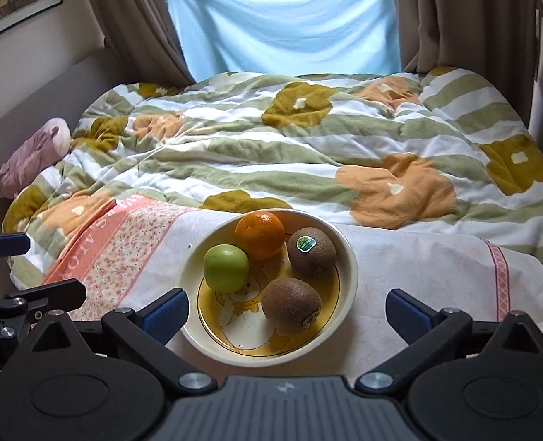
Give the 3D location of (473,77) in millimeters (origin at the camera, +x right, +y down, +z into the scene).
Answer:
(661, -474, 779)

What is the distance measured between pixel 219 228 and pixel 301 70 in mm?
1295

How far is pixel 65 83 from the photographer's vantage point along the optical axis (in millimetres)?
1178

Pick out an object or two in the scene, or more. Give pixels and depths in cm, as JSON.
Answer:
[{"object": "striped flower quilt", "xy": [322, 142], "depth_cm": 82.6}, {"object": "white towel", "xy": [438, 266], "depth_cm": 31.1}, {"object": "green sticker", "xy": [306, 244], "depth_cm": 32.0}]

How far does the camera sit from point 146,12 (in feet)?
4.00

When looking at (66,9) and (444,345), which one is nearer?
(444,345)

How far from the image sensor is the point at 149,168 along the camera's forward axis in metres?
1.00

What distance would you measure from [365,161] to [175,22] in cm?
139.3

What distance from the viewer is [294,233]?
1.129ft

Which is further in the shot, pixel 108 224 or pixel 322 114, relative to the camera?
pixel 322 114

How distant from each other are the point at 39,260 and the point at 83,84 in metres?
0.99

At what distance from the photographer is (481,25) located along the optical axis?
0.76 m

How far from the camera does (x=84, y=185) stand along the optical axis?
98.8cm

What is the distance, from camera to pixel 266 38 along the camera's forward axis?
1362 millimetres

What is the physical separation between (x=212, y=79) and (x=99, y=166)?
68.3 cm

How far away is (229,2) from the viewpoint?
1271 millimetres

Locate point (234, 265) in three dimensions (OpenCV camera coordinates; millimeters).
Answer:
(-39, 47, 321)
